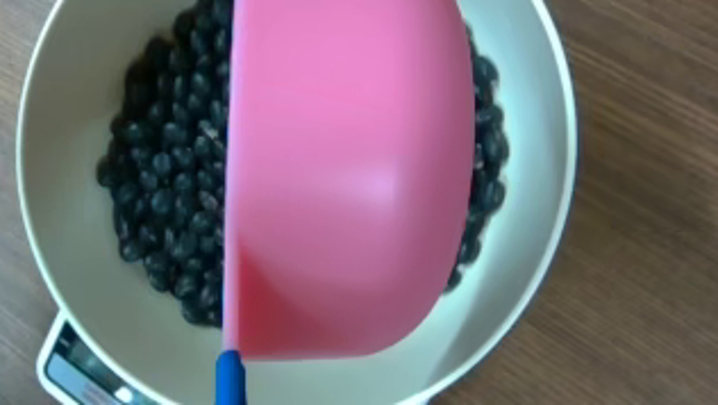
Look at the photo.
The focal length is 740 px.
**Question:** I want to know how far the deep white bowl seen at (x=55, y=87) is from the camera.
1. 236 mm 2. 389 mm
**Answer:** 1.

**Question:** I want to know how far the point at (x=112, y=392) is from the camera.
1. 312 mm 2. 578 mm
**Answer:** 1.

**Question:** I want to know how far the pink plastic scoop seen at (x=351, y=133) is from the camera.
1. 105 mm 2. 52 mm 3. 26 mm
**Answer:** 1.

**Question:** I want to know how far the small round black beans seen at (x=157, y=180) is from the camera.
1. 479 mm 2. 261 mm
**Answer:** 2.

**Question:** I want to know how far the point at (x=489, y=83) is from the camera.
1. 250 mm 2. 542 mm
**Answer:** 1.

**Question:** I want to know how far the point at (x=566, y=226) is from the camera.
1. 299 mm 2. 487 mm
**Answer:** 1.

